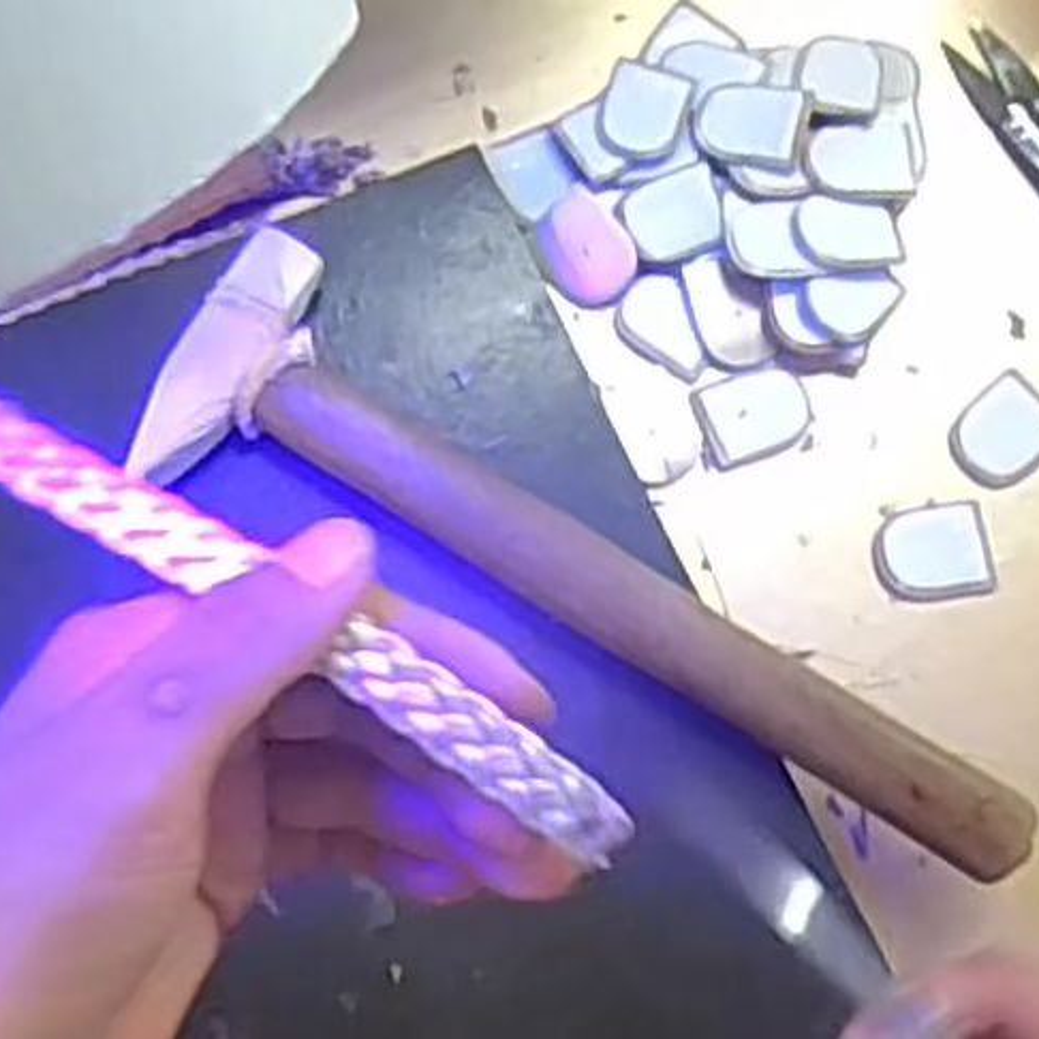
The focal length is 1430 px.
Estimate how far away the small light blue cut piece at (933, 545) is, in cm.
41.4
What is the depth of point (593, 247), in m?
0.426
